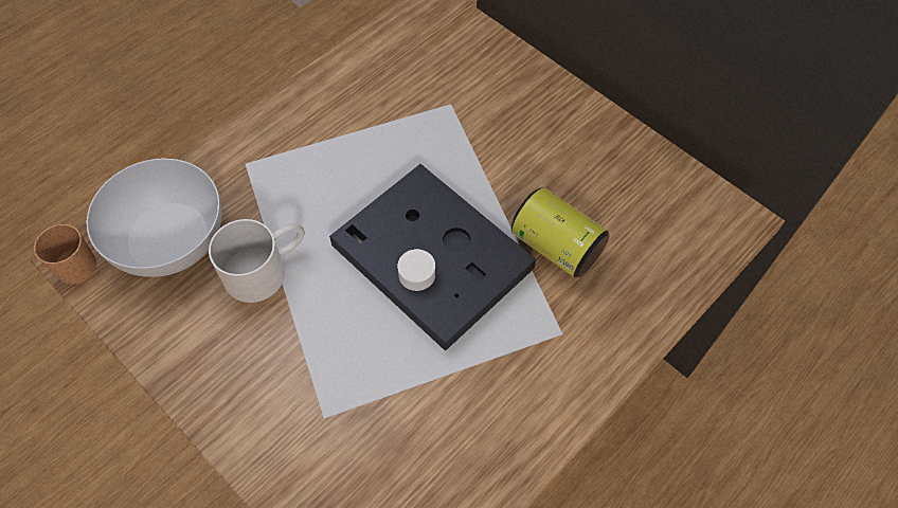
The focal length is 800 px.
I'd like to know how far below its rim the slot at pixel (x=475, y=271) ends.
8 mm
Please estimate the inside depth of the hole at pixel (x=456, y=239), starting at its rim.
9 mm
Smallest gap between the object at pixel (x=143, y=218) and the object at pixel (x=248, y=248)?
11 mm
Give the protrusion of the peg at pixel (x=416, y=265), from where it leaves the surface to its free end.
23 mm
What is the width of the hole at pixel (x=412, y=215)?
19 mm
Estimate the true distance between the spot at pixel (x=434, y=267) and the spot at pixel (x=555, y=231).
159 mm
